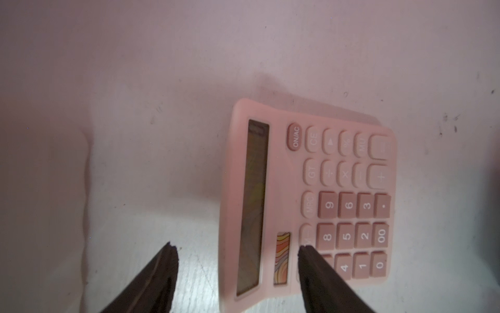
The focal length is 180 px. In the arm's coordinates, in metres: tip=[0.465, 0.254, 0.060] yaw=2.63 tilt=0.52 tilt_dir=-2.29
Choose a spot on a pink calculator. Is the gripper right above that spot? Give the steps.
Pink calculator: pixel (337, 190)
Spot straight below the gripper: (241, 250)
Offset right in the picture ≈ 0.073 m
Offset up in the picture ≈ 0.029 m
Picture right, in the arm's axes = (cos(yaw), sin(yaw)) = (cos(2.63), sin(2.63)) = (-0.872, 0.490)
Picture up, in the arm's axes = (-sin(yaw), cos(yaw)) = (-0.490, -0.872)
Move = offset right × picture right + offset up × picture up = 0.073 × (-0.872, 0.490) + 0.029 × (-0.490, -0.872) = (-0.078, 0.010) m
Target = tip + move = (0.465, 0.254) + (-0.078, 0.010) = (0.387, 0.264) m
Distance to move = √((-0.078)² + 0.010²) = 0.079 m
Lined up (within 0.02 m)? 0.079 ≥ 0.02, so no
